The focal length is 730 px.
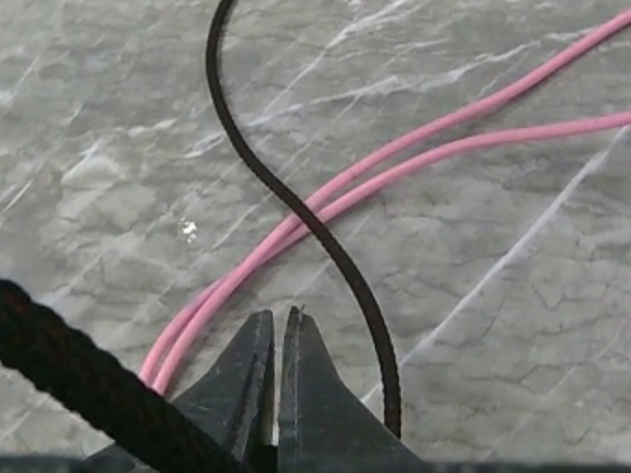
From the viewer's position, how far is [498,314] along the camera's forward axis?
0.209 metres

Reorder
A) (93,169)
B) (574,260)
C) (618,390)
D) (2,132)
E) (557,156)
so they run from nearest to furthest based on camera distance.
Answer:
1. (618,390)
2. (574,260)
3. (557,156)
4. (93,169)
5. (2,132)

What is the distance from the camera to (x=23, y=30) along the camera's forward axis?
32.3cm

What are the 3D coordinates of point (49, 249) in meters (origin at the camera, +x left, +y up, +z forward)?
(0.094, -0.005, 0.255)

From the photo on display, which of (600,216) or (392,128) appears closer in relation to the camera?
(600,216)

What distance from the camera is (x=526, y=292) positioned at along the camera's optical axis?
0.690 feet

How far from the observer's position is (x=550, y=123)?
0.240 meters

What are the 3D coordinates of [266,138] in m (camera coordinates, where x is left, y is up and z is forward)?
(0.018, 0.035, 0.261)

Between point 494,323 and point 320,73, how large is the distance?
0.118m

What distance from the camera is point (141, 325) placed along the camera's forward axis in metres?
0.231

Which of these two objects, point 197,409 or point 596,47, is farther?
point 596,47

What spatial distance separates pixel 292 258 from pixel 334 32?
100mm

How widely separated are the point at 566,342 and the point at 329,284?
7.1cm

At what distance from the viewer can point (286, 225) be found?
9.10 inches

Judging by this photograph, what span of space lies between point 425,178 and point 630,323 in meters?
0.076

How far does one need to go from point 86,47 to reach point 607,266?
0.224 m

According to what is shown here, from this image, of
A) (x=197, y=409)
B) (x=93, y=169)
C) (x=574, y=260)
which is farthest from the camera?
(x=93, y=169)

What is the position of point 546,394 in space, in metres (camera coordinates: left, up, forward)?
(-0.061, -0.042, 0.194)

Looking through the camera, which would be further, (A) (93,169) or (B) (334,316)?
(A) (93,169)

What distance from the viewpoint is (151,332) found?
0.751 ft

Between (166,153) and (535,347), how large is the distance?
146mm

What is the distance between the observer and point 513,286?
0.697 ft

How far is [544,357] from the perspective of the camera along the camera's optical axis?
7.85 inches
